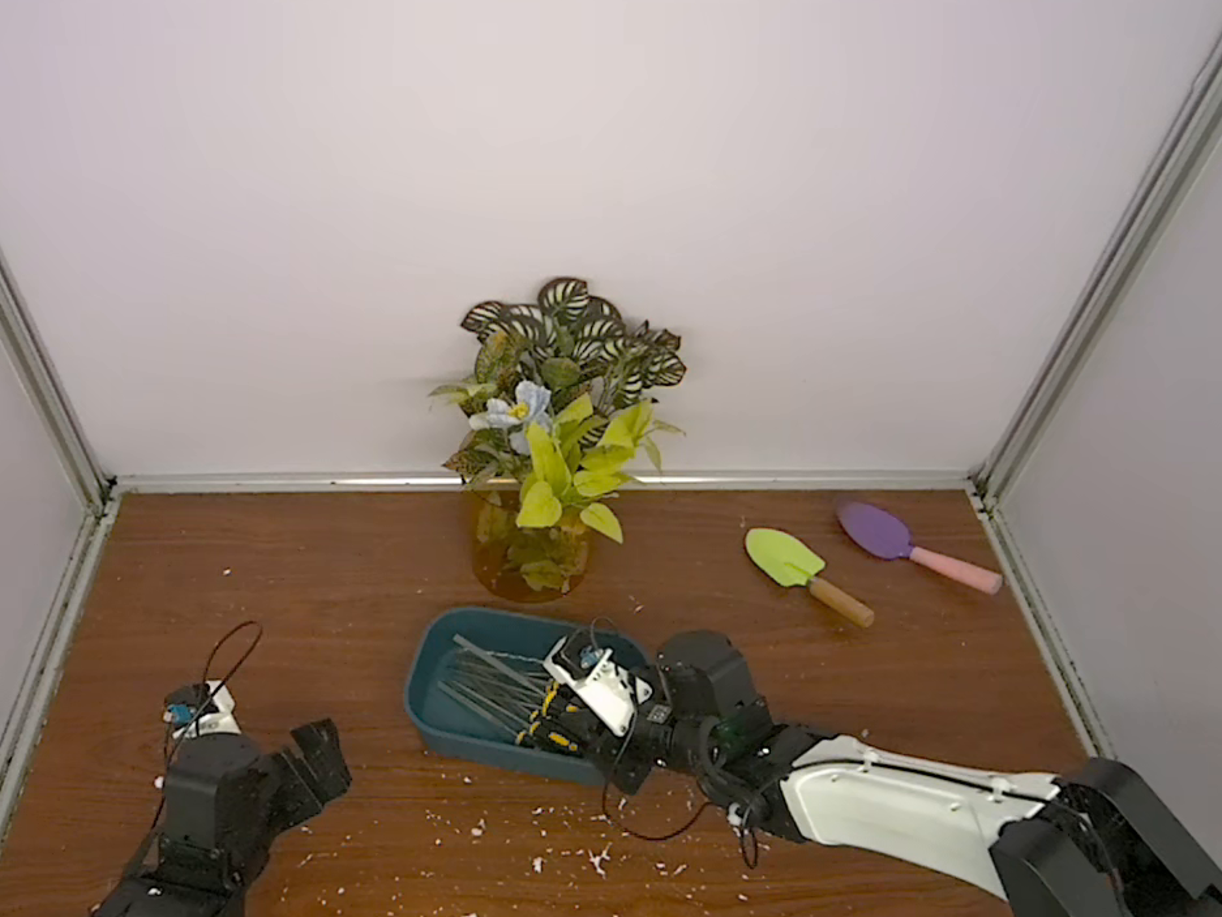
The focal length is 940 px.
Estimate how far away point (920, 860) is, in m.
0.576
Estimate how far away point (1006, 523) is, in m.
1.271
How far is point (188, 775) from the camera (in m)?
0.654
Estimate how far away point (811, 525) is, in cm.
119.3
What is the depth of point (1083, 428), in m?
1.140
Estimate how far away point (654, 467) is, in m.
1.010
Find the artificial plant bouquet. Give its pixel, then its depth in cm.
(561, 389), 106.0 cm
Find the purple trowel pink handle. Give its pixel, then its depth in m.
(869, 526), 1.190 m
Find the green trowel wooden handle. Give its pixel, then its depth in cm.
(793, 564), 115.3 cm
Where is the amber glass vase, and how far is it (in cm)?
(534, 566), 112.0 cm
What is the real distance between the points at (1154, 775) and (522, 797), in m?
0.691
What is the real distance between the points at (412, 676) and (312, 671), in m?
0.180
